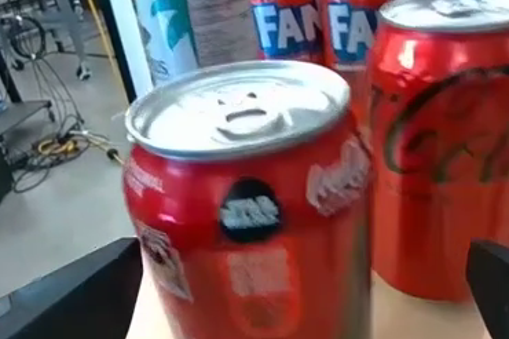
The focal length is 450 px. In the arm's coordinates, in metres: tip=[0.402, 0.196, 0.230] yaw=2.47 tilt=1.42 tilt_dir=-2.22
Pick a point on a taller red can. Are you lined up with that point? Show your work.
Taller red can: at (457, 135)
Spot straight below the gripper: (306, 258)
Error right in the picture ≈ 0.056 m
Error up in the picture ≈ 0.052 m
Picture right, in the arm's axes = (cos(yaw), sin(yaw)) = (cos(2.47), sin(2.47)) = (-0.783, 0.622)
Picture up, in the arm's axes = (-sin(yaw), cos(yaw)) = (-0.622, -0.783)
Move = error right × picture right + error up × picture up = 0.056 × (-0.783, 0.622) + 0.052 × (-0.622, -0.783) = (-0.076, -0.006) m
New position = tip + move = (0.402, 0.196) + (-0.076, -0.006) = (0.326, 0.190) m
Length of the move = √((-0.076)² + (-0.006)²) = 0.076 m
Lined up (within 0.02 m)? 0.076 ≥ 0.02, so no
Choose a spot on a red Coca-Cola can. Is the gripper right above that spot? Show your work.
Red Coca-Cola can: at (249, 226)
Spot straight below the gripper: (306, 258)
Error right in the picture ≈ -0.011 m
Error up in the picture ≈ -0.007 m (measured in the arm's xy plane; from this camera angle, the point appears above the landing spot)
Picture right, in the arm's axes = (cos(yaw), sin(yaw)) = (cos(2.47), sin(2.47)) = (-0.783, 0.622)
Picture up, in the arm's axes = (-sin(yaw), cos(yaw)) = (-0.622, -0.783)
Move = error right × picture right + error up × picture up = -0.011 × (-0.783, 0.622) + (-0.007) × (-0.622, -0.783) = (0.013, -0.001) m
New position = tip + move = (0.402, 0.196) + (0.013, -0.001) = (0.415, 0.195) m
Length of the move = √(0.013² + (-0.001)²) = 0.013 m
Lined up (within 0.02 m)? 0.013 < 0.02, so yes
